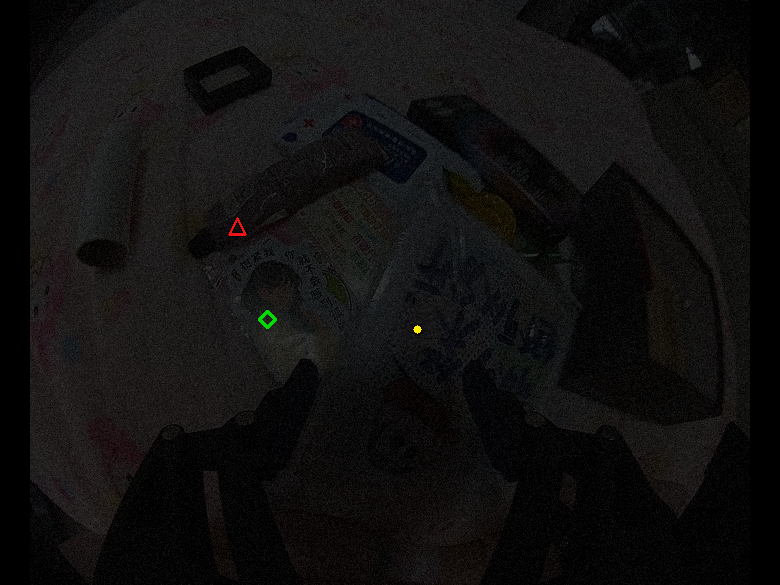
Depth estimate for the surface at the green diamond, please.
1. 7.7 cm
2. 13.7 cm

2

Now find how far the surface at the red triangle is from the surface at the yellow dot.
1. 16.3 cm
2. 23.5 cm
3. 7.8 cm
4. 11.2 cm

4

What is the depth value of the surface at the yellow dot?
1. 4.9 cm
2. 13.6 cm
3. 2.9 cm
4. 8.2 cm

2

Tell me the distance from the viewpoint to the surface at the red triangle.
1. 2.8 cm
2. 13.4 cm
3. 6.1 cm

2

